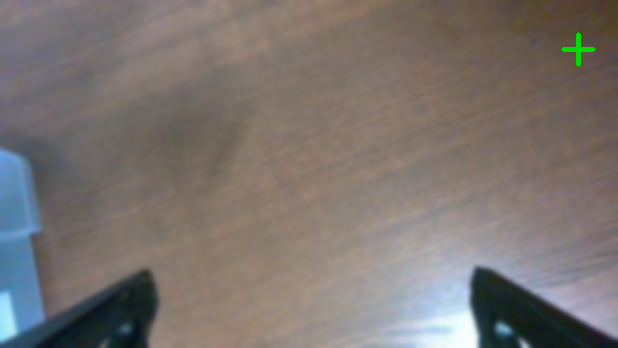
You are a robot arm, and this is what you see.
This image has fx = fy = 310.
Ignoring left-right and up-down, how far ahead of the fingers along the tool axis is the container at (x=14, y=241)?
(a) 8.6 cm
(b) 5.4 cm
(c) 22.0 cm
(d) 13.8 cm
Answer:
d
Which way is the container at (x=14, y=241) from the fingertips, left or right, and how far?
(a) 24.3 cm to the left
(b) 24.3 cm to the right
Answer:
a
